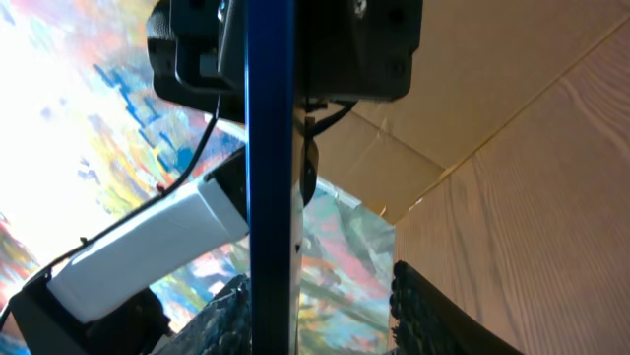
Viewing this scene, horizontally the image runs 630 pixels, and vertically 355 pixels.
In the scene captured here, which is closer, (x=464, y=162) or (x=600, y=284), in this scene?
(x=600, y=284)

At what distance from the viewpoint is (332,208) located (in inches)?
35.10

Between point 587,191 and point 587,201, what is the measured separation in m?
0.014

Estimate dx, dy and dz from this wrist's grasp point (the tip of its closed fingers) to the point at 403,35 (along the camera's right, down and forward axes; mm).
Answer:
(38, -93, 37)

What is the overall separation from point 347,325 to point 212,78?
125.1 cm

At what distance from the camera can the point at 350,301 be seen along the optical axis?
111.8 cm

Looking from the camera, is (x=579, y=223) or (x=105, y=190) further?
(x=105, y=190)

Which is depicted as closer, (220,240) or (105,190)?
(220,240)

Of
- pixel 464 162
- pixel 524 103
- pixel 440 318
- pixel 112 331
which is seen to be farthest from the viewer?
pixel 464 162

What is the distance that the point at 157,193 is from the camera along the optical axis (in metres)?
1.052

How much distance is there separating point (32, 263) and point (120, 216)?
2.950 feet

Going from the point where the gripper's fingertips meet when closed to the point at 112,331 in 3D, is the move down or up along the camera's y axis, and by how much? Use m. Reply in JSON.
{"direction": "down", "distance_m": 0.118}

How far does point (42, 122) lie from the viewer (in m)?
1.001

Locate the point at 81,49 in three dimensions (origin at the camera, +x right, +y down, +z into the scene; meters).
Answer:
(-0.587, -0.320, 0.804)

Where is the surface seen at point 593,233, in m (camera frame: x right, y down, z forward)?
(0.308, 0.063, 0.346)

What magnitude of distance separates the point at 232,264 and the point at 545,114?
3.444 ft

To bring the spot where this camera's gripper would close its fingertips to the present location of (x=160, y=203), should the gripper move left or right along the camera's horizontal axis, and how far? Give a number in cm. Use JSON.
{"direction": "left", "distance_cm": 11.8}

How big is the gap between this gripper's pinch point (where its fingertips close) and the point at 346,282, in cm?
102.9

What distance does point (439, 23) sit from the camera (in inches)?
21.60

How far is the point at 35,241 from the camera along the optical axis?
1.487m

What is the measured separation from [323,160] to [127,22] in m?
0.555

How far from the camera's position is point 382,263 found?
96.3 cm

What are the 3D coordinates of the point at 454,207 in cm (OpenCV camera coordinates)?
(27.8, 6.2, 62.2)

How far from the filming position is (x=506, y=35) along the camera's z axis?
531 mm

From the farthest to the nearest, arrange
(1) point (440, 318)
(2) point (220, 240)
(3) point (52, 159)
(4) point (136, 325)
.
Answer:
1. (3) point (52, 159)
2. (4) point (136, 325)
3. (2) point (220, 240)
4. (1) point (440, 318)

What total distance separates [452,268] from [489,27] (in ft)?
1.341

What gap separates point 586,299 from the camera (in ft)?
1.043
